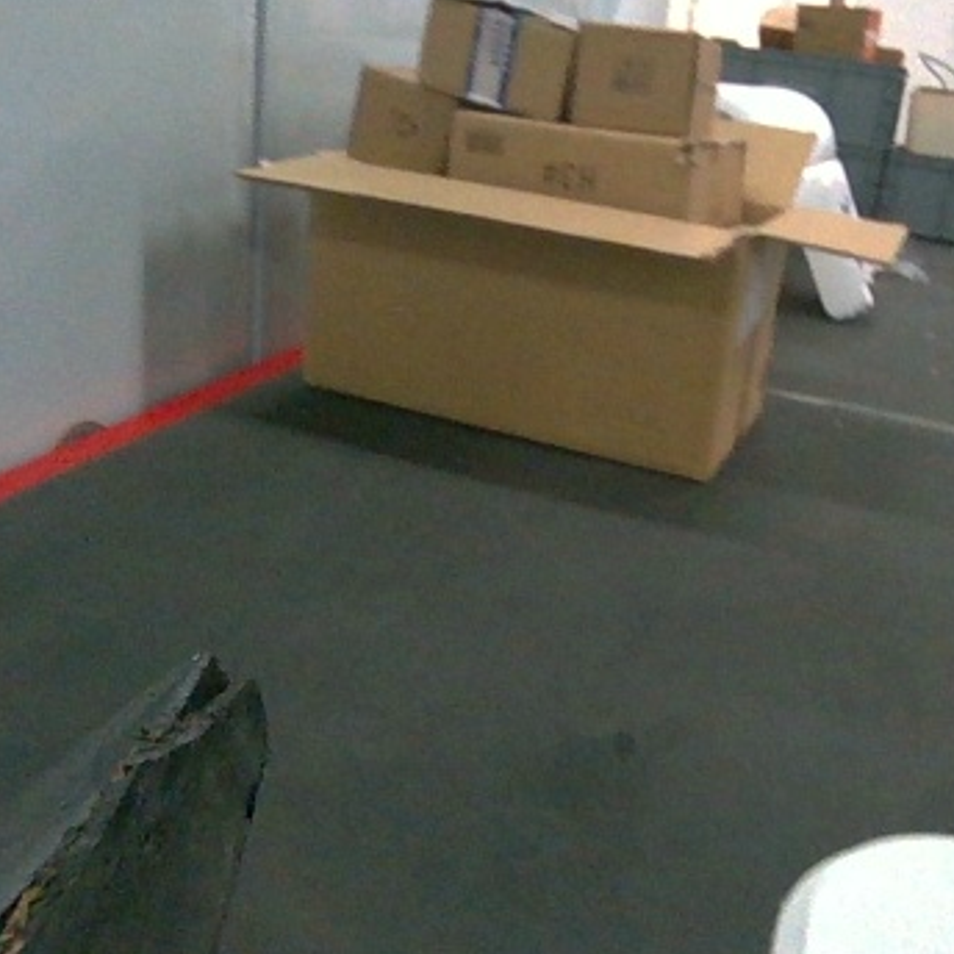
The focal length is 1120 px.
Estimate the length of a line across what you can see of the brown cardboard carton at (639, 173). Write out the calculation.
Physical size: about 31.6 cm
Opposite edges: (450, 151), (742, 185)
Size in the image = sqrt((742 - 450)^2 + (185 - 151)^2) = 294 px
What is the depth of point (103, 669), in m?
0.704
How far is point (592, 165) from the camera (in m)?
1.103
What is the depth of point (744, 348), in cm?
116.4
